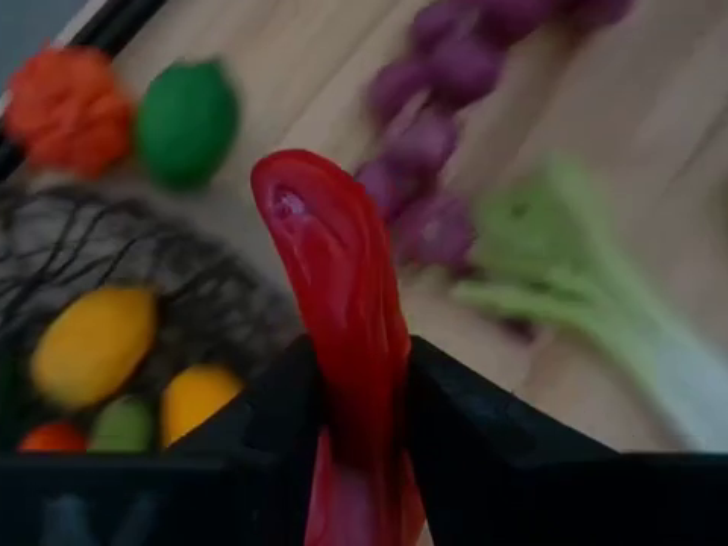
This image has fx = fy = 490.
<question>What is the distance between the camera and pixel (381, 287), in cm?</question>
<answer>9.0 cm</answer>
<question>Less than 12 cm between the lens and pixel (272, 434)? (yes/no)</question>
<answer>yes</answer>
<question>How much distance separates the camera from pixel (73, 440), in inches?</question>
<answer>11.1 in</answer>
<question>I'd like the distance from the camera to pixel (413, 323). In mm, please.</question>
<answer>366 mm</answer>
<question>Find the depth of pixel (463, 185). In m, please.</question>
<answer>0.378 m</answer>
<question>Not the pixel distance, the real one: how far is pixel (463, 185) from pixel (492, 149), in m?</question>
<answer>0.037 m</answer>
